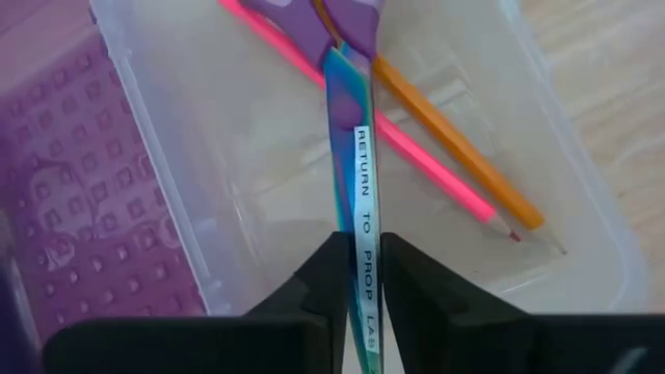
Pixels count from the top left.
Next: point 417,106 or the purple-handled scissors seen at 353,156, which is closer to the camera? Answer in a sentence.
That would be the purple-handled scissors seen at 353,156.
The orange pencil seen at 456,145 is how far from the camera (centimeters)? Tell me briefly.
Depth: 13.6 cm.
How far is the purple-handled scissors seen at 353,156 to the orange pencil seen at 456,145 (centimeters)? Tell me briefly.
About 5.1 cm.
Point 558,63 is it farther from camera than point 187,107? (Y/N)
N
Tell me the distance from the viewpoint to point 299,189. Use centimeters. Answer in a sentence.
It's roughly 15.0 cm from the lens.
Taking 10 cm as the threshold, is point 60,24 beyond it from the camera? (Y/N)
Y
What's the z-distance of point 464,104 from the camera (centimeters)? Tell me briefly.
Approximately 14.0 cm.
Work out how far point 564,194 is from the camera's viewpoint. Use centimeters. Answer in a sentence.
It's roughly 13.2 cm from the lens.
